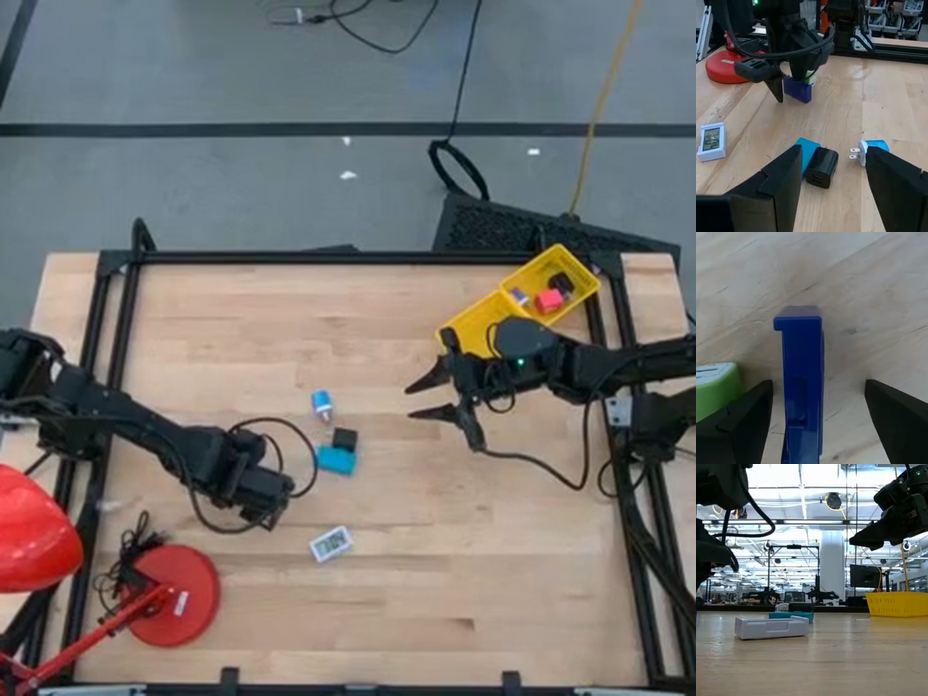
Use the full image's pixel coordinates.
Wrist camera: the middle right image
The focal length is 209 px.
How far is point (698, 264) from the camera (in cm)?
10.1
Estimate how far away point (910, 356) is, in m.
0.11
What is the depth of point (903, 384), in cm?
12.0
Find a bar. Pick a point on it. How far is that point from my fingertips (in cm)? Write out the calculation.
Where the fingertips would meet: at (818, 386), depth ≈ 11.0 cm
Bar: at (801, 380), depth ≈ 8.0 cm
Ahead = object depth - fingertip depth = 8.0 - 11.0 = -3.0 cm
Right of the fingertips ≈ -0.9 cm
Down from the fingertips ≈ -0.8 cm
Total distance = √(ahead² + right² + down²) = √((-3.0)² + (-0.9)² + (-0.8)²) = 3.2 cm
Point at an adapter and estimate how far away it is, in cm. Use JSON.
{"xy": [701, 392], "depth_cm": 8.1}
